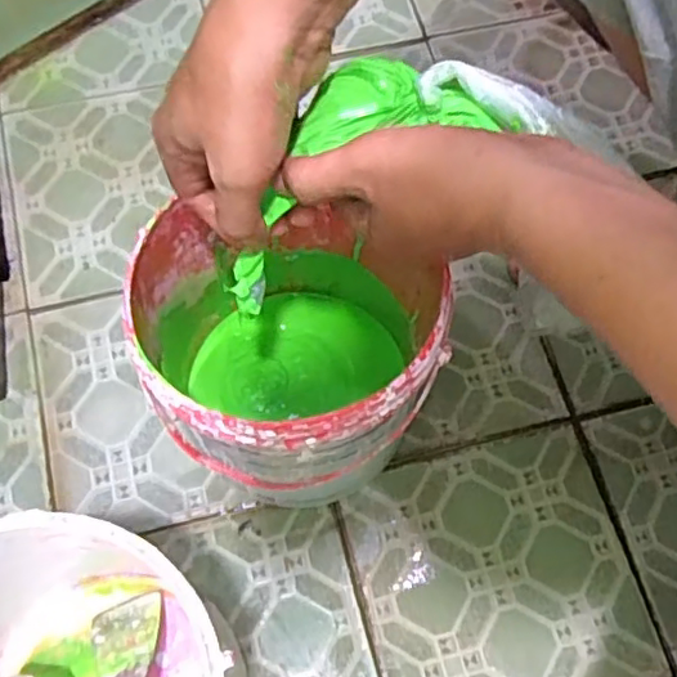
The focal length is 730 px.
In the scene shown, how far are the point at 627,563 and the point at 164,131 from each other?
443mm

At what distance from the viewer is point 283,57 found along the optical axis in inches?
12.33

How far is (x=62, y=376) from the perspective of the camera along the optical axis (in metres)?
0.598

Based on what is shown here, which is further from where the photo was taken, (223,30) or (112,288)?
(112,288)

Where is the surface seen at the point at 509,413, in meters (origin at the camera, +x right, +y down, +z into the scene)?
(0.139, 0.062, 0.588)

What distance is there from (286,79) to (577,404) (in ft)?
1.260

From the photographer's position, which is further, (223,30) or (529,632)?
(529,632)

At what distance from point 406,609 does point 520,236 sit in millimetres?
332

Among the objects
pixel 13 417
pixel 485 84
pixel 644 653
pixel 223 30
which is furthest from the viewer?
pixel 13 417

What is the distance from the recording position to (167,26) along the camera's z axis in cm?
75.4

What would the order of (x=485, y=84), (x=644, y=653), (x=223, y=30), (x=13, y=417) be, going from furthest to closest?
(x=13, y=417)
(x=644, y=653)
(x=485, y=84)
(x=223, y=30)

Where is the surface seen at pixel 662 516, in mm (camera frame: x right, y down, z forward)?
(252, 139, 554)

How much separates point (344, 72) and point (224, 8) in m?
0.086

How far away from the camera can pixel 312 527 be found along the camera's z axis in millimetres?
545

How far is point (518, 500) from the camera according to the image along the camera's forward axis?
1.829 feet

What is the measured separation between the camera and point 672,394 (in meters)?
0.261

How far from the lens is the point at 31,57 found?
28.62 inches

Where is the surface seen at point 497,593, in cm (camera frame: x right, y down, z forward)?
(11.8, 18.9, 52.6)

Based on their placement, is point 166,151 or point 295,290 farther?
point 295,290

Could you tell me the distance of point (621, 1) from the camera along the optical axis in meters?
0.377

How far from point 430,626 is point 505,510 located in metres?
0.105

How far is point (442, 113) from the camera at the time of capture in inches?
14.48

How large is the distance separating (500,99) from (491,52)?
1.405 feet
